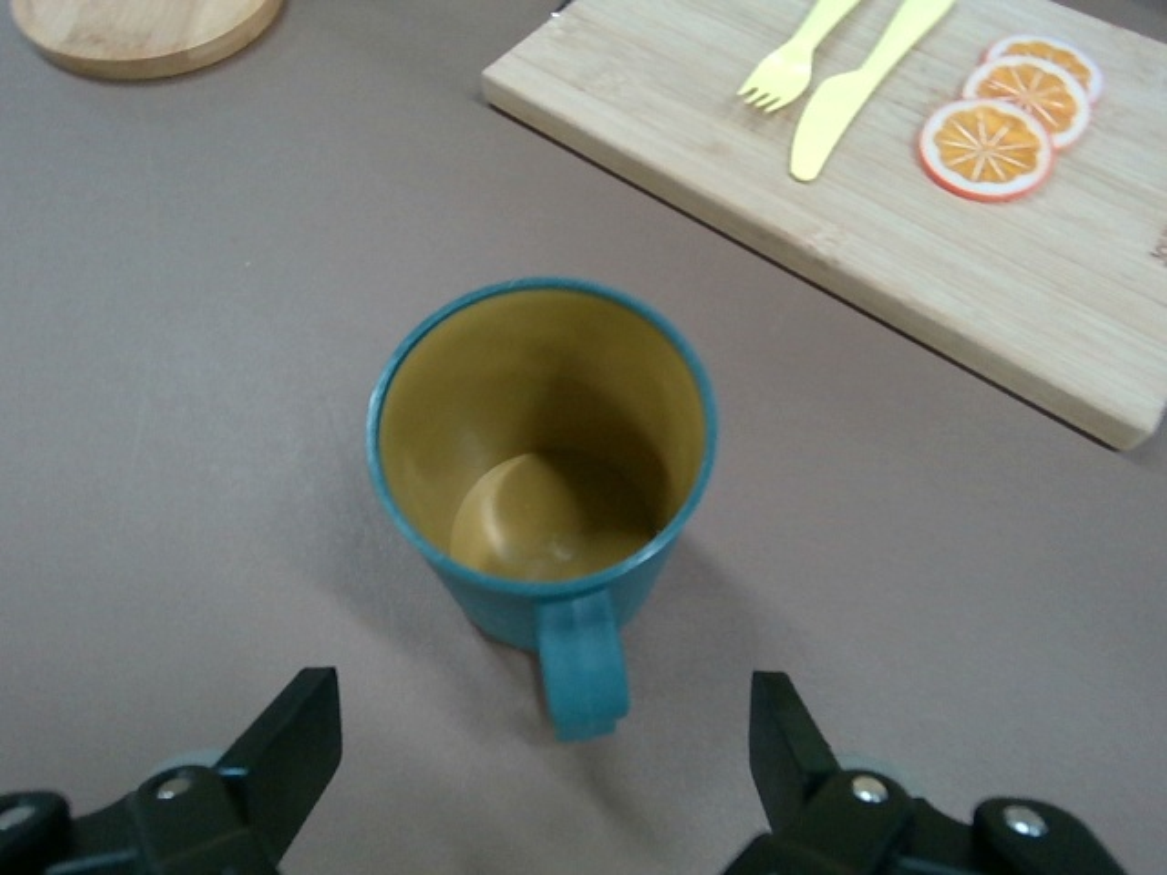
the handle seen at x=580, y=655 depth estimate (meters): 0.152
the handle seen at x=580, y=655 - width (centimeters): 1.8
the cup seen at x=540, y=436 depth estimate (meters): 0.254
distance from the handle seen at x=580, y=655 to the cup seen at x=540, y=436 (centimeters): 11.4
